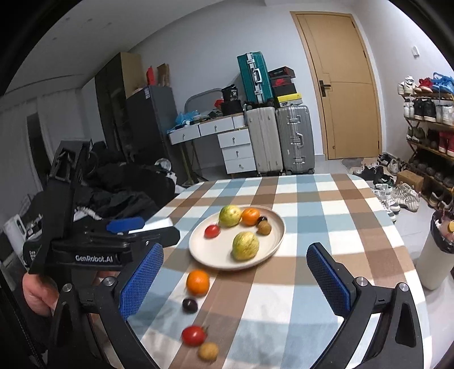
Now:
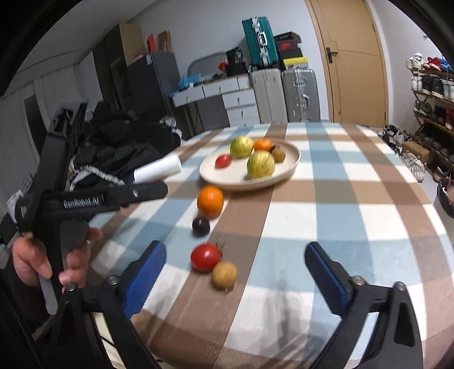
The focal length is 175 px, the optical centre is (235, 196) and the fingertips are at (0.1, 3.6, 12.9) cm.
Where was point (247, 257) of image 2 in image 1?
[228, 336]
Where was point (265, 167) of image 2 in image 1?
[249, 248]
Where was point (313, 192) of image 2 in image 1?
[294, 272]
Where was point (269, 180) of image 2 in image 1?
[251, 263]
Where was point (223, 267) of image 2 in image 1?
[207, 347]
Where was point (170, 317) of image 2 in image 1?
out of view
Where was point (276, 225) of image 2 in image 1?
[255, 308]
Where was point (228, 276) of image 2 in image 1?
[211, 354]
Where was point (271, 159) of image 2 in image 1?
[256, 240]
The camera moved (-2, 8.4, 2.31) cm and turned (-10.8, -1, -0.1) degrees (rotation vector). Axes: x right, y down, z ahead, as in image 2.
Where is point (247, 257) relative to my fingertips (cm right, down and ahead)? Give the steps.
In image 1: (228, 336)
Lens distortion: too large to triangulate
Depth by eye ≈ 19.3 cm
Right of the camera ≈ 1.4 cm
Down from the camera ≈ 7.0 cm
From the fingertips = (right, down, depth) - fingertips = (1.4, 7.0, 19.3) - (0.1, 3.6, 12.9) = (1.3, 3.4, 6.4) cm
If I closed now, would that point be between the fingertips? no
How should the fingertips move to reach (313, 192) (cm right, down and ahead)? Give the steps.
In image 1: (294, 272)
Lens distortion: too large to triangulate
Depth by eye ≈ 25.9 cm
Right of the camera ≈ 12.6 cm
Down from the camera ≈ -0.6 cm
From the fingertips = (right, down, depth) - fingertips = (12.6, -0.6, 25.9) - (0.1, 3.6, 12.9) = (12.5, -4.2, 13.0) cm
If I closed now, would that point be between the fingertips? no
